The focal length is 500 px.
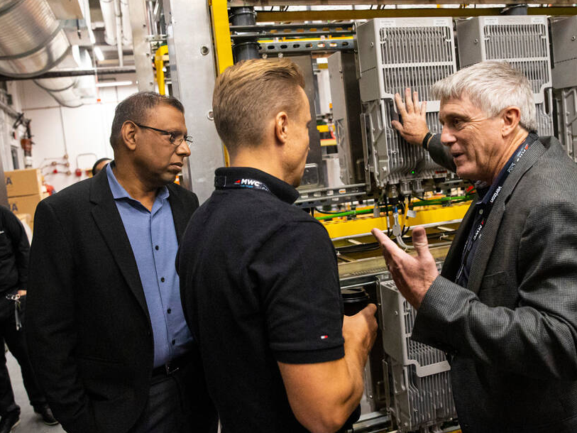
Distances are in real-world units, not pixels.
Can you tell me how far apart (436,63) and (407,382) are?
1.37m

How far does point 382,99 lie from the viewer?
6.66 ft

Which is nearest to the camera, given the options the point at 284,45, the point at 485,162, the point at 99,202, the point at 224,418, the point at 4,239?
the point at 224,418

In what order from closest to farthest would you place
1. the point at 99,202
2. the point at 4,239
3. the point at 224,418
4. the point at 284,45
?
the point at 224,418 → the point at 99,202 → the point at 284,45 → the point at 4,239

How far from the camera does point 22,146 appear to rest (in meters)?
11.6

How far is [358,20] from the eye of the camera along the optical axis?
7.49 feet

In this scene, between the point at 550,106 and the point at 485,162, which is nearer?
the point at 485,162

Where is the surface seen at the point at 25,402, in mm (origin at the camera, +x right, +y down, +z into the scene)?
(-2232, 1574, 4321)

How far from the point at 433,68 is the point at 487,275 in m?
1.15

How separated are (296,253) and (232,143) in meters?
0.30

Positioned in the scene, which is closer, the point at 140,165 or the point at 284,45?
the point at 140,165

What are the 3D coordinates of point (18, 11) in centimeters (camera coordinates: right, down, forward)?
(-262, -200, 489)

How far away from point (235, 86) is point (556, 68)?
2002 mm

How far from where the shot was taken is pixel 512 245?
47.1 inches

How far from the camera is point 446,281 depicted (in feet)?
3.74

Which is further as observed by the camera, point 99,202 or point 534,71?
point 534,71

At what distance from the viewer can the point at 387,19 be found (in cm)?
199

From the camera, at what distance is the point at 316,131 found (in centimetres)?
236

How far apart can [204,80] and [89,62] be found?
988 centimetres

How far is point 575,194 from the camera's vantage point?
1131 millimetres

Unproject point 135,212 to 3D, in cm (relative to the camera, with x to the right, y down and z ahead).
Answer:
(-52, -1, 171)

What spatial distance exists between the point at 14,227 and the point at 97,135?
30.2 feet

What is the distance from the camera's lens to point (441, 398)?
2.17 metres
